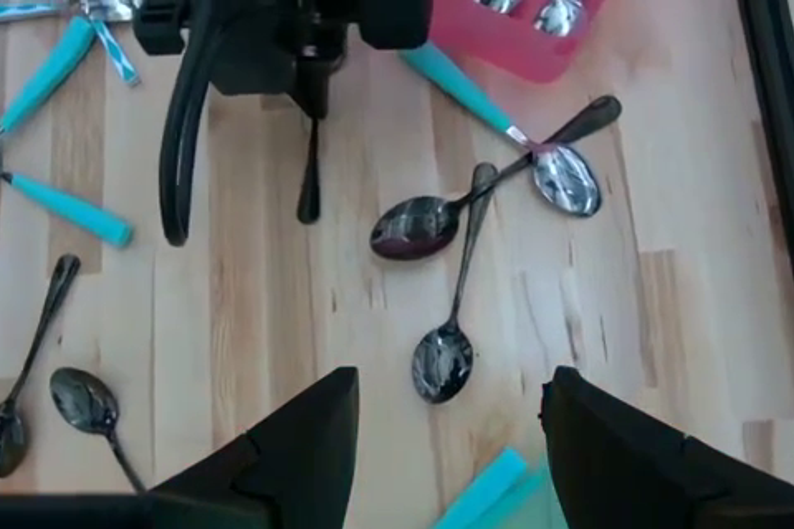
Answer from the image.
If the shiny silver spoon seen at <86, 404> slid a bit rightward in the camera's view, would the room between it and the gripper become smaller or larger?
Smaller.
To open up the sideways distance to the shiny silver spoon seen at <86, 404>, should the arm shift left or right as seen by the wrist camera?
Right.
